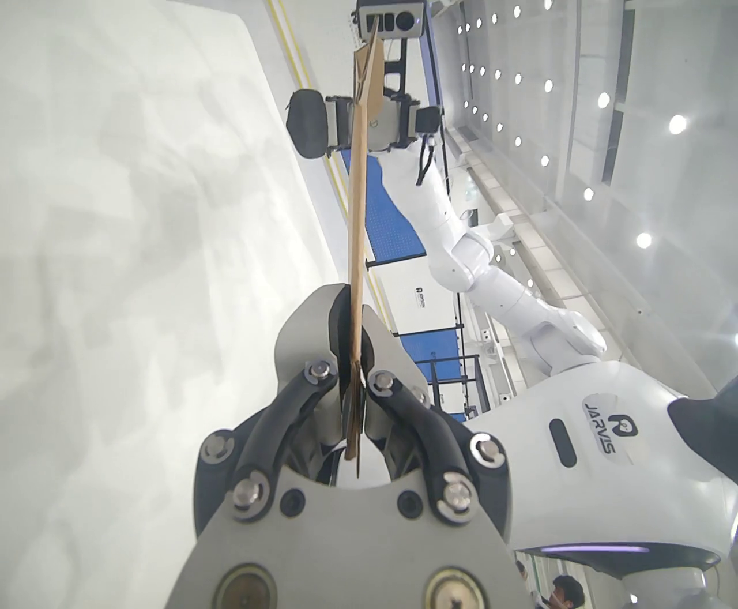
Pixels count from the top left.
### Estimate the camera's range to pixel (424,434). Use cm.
Approx. 7.2 centimeters

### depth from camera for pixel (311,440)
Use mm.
Approx. 84 millimeters

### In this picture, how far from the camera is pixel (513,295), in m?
Approx. 0.569 meters

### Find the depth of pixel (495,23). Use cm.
Approx. 465.1 centimeters

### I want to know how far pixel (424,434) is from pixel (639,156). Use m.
Approx. 5.052 meters

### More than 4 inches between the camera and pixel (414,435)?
No

